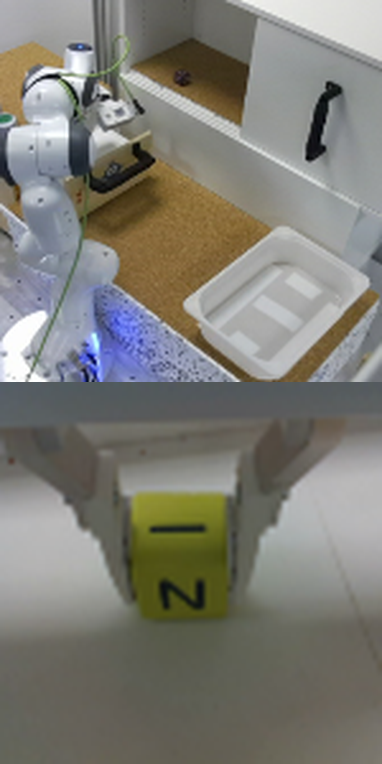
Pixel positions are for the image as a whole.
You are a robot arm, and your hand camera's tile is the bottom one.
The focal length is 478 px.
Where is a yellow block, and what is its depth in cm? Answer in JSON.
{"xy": [189, 571], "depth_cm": 17.0}
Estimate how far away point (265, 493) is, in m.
0.146
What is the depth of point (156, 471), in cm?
23.6
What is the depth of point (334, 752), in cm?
15.8
